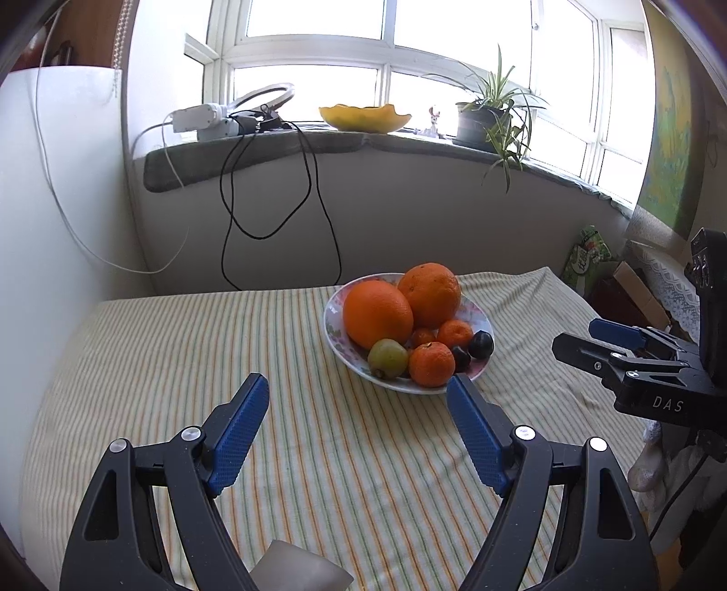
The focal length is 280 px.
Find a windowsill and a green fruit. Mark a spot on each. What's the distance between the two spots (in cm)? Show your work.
Windowsill: pixel (346, 141), depth ≈ 43.8 cm
Green fruit: pixel (387, 358), depth ≈ 22.3 cm
Offset across the image ≈ 33.3 cm
Depth offset = 43.8 − 22.3 = 21.5 cm
Straight-line distance = √(offset across the image² + depth offset²) = √(33.3² + 21.5²) = 39.6 cm
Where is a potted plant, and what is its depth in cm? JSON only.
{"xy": [486, 118], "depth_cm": 43.4}
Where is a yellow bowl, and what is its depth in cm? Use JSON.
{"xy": [364, 117], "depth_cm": 43.8}
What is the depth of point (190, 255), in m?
0.489
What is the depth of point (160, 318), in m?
0.294
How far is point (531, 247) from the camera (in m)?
0.669
